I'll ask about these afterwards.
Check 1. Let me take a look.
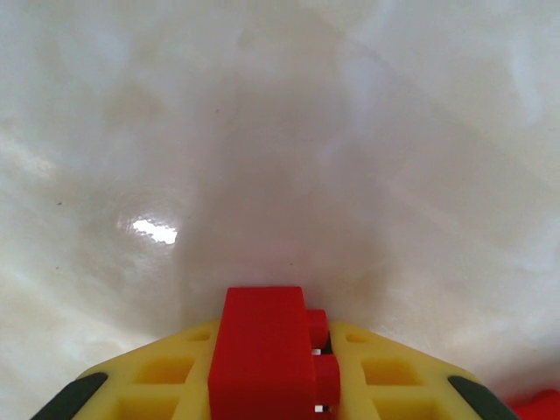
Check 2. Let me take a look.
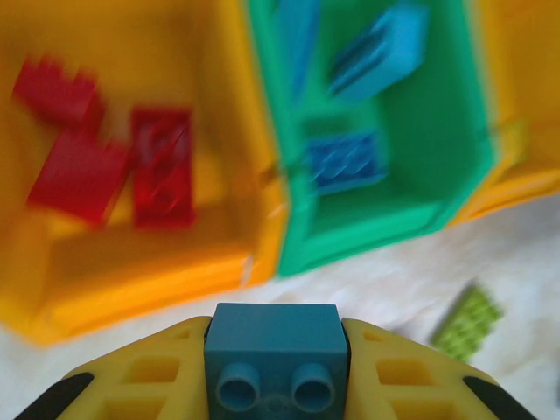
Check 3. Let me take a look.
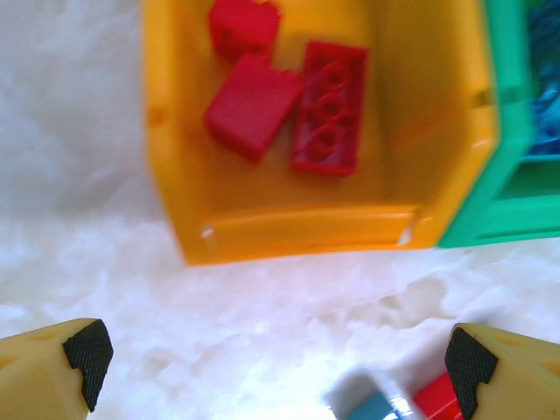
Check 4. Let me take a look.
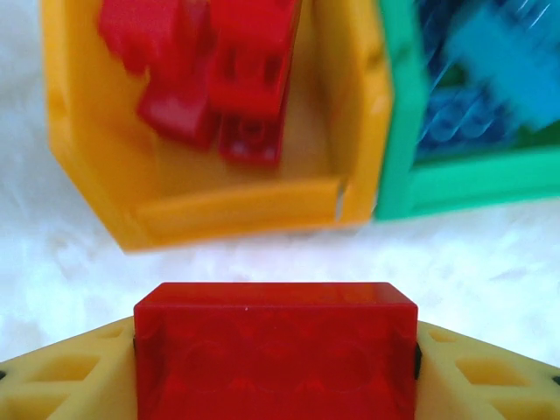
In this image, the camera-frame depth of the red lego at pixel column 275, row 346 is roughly 2.9 inches.
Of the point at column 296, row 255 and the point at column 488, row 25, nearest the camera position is the point at column 488, row 25.
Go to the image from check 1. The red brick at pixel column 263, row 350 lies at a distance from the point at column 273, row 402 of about 0.4 inches.
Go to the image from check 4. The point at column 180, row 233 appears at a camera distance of 6.4 inches.
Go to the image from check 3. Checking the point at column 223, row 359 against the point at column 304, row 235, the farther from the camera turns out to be the point at column 223, row 359.
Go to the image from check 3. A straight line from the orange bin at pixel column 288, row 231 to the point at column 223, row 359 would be 3.4 inches long.
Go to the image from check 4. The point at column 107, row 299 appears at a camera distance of 7.6 inches.
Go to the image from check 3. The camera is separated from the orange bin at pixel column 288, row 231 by 6.0 inches.
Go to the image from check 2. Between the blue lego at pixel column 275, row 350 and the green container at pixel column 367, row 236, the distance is 5.7 inches.
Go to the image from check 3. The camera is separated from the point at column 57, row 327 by 3.3 inches.
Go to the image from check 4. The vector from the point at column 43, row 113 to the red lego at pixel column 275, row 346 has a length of 8.1 inches.
